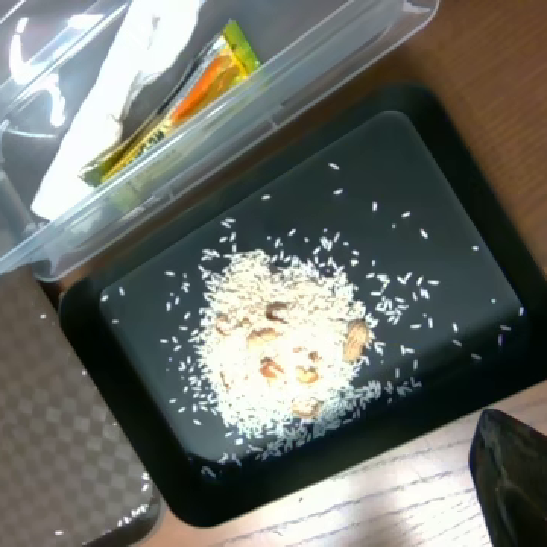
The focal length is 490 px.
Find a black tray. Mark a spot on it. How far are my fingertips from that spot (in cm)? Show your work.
Where the fingertips would meet: pixel (221, 452), depth ≈ 9.5 cm
Black tray: pixel (386, 152), depth ≈ 30.6 cm
Ahead = object depth - fingertip depth = 30.6 - 9.5 = 21.1 cm
Right of the fingertips ≈ 10.2 cm
Down from the fingertips ≈ -10.9 cm
Distance = √(ahead² + right² + down²) = √(21.1² + 10.2² + (-10.9)²) = 25.8 cm
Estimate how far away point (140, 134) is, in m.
0.31
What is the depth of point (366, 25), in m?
0.27
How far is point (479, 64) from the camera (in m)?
0.29
